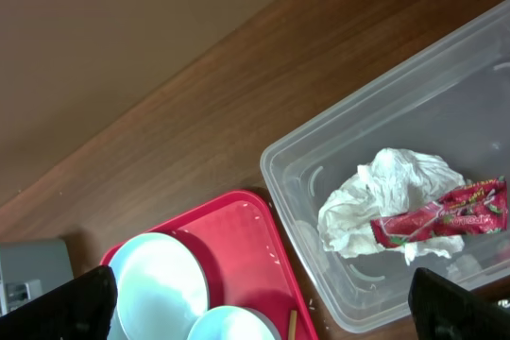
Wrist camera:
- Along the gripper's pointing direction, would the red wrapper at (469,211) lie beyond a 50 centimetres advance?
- No
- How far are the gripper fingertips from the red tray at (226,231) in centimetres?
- 33.1 centimetres
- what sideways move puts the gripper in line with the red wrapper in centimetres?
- Right 20.0 centimetres
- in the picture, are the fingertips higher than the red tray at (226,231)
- No
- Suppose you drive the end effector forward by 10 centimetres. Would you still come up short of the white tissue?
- Yes
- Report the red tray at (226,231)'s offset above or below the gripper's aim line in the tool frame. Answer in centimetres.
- Down 18.0 centimetres
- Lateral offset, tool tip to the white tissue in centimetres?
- Right 15.0 centimetres
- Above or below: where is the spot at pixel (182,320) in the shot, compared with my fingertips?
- Below
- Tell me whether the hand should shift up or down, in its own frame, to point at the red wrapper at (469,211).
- Down
